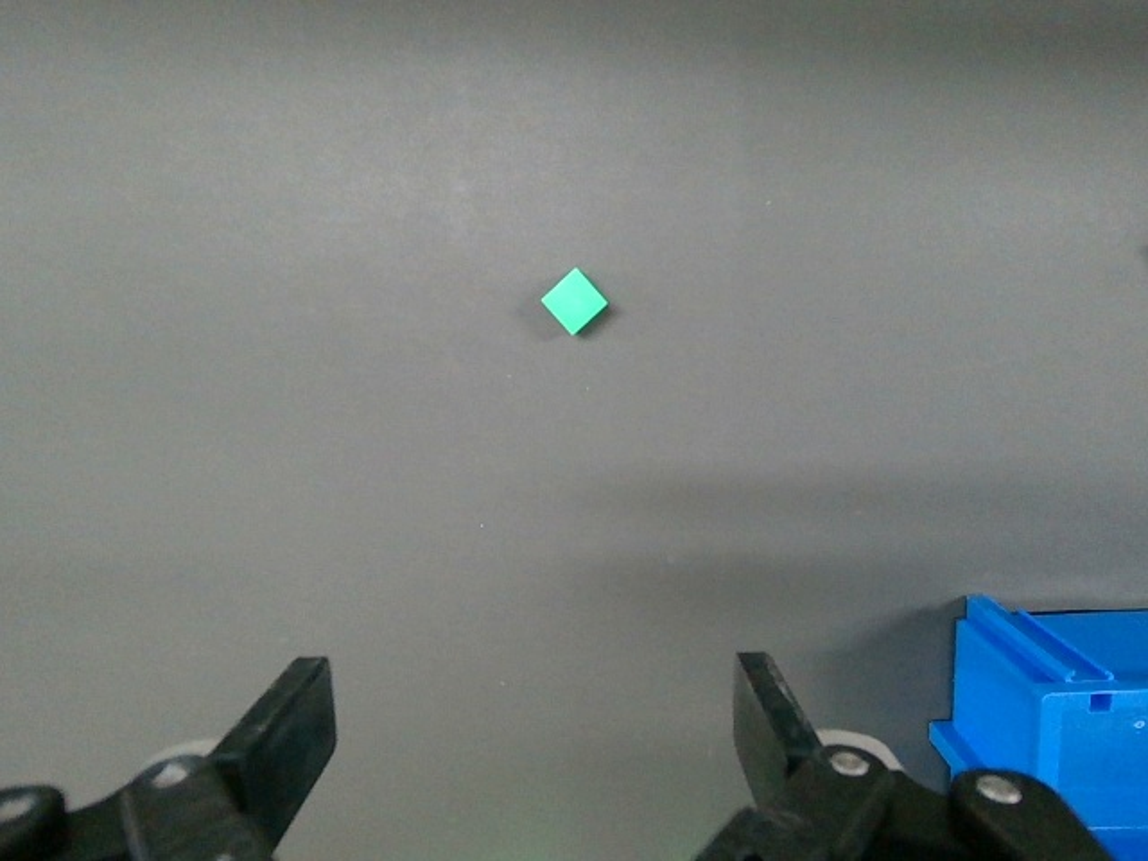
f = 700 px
Question: In the frame, is the green cube located at (576, 300) to the right or to the left of the blue bin located at (1050, 686)?
Answer: left

Question: Fingers open to 2 inches. Is the green cube located at (576, 300) narrow enough for them?
Answer: yep

Question: Down or up in the picture: which way must the blue bin located at (1050, 686) go to end up at the green cube located at (576, 300)?
Answer: up

